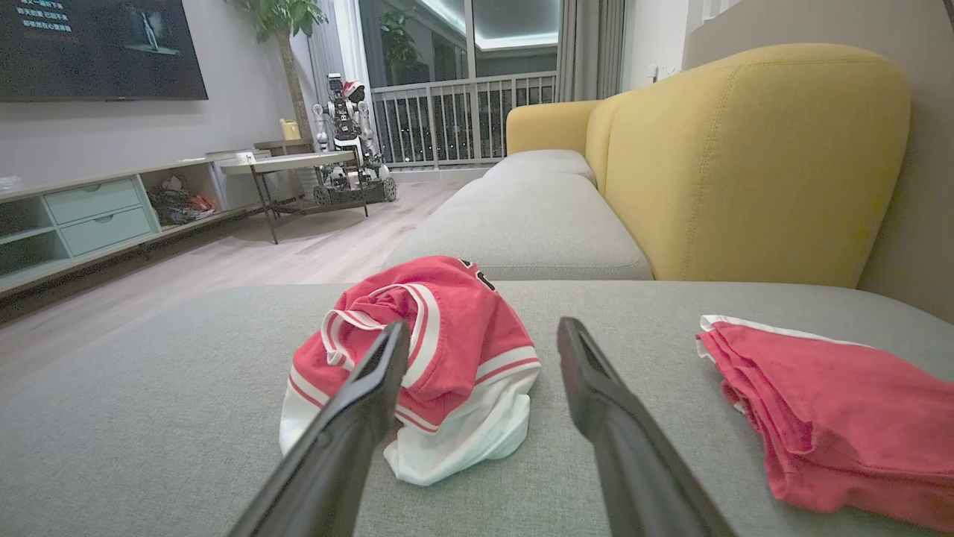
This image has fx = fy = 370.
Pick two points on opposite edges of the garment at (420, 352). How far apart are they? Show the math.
Real size ~ 16.3 cm
Opposite edges: (392, 471), (443, 257)
Apparent size = sqrt((443 - 392)**2 + (471 - 257)**2) = 220 px
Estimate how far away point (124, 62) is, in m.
2.03
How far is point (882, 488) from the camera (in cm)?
18.8
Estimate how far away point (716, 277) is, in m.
0.63
